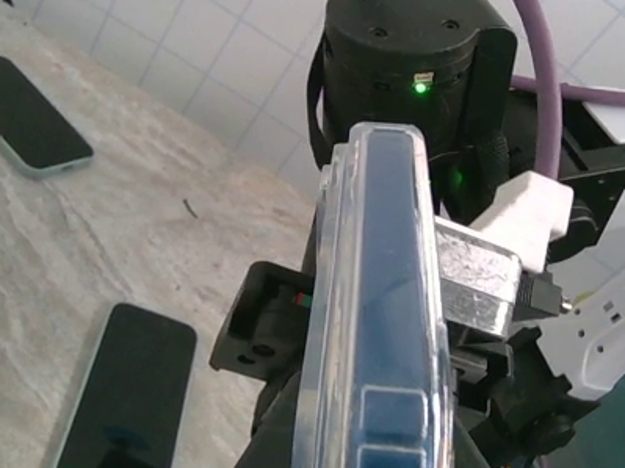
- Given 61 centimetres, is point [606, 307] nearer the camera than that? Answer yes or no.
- Yes
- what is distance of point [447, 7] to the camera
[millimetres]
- The depth is 224 millimetres.
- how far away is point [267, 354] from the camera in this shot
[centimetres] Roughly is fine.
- Around 21 centimetres.
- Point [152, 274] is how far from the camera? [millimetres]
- The depth is 537 millimetres.
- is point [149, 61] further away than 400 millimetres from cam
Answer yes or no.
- Yes
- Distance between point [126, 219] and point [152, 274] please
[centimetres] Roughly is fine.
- Somewhere around 6 centimetres.
